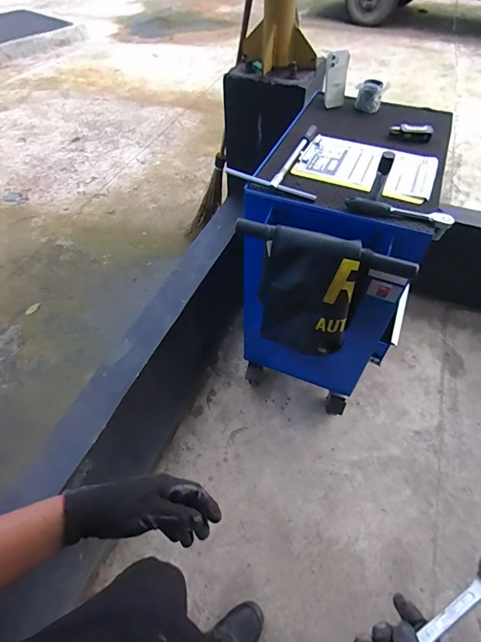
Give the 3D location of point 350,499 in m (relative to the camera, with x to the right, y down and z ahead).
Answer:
(0.397, 0.640, 1.308)

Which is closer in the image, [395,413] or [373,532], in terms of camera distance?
[373,532]

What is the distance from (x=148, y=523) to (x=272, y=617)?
1.00m

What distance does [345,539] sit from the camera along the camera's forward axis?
1.24 meters

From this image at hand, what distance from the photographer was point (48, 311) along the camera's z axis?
6.028 ft

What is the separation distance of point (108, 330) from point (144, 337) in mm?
565

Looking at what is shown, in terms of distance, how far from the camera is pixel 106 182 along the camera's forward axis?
235.8 centimetres

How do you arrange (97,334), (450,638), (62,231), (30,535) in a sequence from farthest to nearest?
(62,231) > (97,334) > (450,638) > (30,535)

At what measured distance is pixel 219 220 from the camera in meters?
1.63

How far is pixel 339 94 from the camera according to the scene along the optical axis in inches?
44.33

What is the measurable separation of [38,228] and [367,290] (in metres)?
2.05

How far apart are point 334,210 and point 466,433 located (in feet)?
3.68

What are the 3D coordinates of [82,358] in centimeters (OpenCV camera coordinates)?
(-71.3, 16.8, 164.2)

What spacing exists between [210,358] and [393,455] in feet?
2.85

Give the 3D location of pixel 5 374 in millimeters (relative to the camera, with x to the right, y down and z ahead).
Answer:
(-1057, 240, 1640)

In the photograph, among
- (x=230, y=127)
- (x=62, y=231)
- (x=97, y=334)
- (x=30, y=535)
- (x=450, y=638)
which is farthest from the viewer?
(x=62, y=231)

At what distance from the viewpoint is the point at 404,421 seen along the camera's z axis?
4.808ft

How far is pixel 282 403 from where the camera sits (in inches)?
60.16

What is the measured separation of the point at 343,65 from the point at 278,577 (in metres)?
1.59

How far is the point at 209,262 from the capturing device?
4.635ft

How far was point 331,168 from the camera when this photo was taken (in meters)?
0.95

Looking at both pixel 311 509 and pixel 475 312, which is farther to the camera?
pixel 475 312

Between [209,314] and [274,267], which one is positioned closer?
[274,267]
